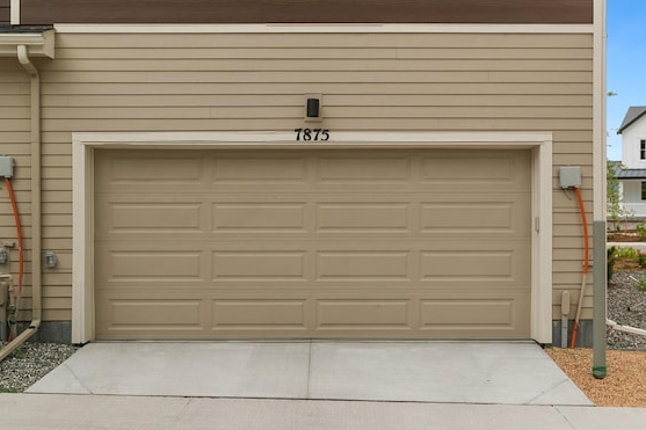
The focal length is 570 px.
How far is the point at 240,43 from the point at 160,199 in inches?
68.4

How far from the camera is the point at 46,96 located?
557 centimetres

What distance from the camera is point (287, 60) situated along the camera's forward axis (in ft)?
18.3

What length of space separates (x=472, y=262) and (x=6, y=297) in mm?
4518

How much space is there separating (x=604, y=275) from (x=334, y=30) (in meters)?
3.31

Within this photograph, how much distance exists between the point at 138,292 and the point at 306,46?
2.95 m

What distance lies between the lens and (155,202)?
18.8 feet

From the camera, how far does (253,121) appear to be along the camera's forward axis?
556 cm

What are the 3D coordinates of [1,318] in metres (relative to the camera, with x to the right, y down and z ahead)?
(-3.07, 0.99, 5.48)

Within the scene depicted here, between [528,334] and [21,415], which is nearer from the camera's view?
[21,415]

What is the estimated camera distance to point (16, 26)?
5.55 m

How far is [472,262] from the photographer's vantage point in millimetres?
5671

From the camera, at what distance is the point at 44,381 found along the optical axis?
4.63 metres

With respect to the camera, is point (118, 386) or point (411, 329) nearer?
point (118, 386)

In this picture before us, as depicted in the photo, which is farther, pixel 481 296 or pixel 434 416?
pixel 481 296

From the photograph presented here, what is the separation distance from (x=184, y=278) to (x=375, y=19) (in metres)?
3.18

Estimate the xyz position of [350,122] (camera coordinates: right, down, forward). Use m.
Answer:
(0.27, -0.90, 5.55)

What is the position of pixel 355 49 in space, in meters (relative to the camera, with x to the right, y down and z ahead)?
(0.32, -1.62, 5.55)

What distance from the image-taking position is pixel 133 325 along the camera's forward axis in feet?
18.8

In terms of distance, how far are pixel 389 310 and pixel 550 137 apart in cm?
231

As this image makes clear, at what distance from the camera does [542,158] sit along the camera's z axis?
549 centimetres
